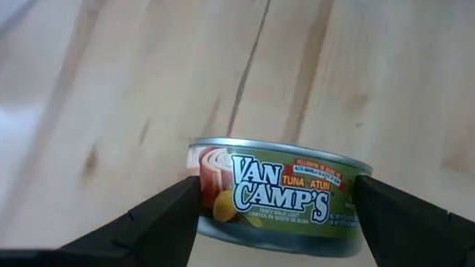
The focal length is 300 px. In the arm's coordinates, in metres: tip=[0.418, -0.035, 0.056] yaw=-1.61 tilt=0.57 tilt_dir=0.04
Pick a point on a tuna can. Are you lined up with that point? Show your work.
Tuna can: at (277, 196)
Going straight down, the gripper lands at: (280, 186)
Error right in the image ~ -0.002 m
Error up in the image ~ -0.004 m
Image right, in the arm's axes = (cos(yaw), sin(yaw)) = (cos(-1.61), sin(-1.61)) = (-0.039, -0.999)
Image up, in the arm's axes = (-sin(yaw), cos(yaw)) = (0.999, -0.039)
Move = error right * image right + error up * image up = -0.002 * (-0.039, -0.999) + (-0.004) * (0.999, -0.039) = (-0.004, 0.002) m
Goal = tip + move = (0.418, -0.035) + (-0.004, 0.002) = (0.414, -0.033) m
Distance to move = sqrt((-0.004)**2 + 0.002**2) = 0.004 m
Lined up (within 0.02 m)? 0.004 < 0.02, so yes
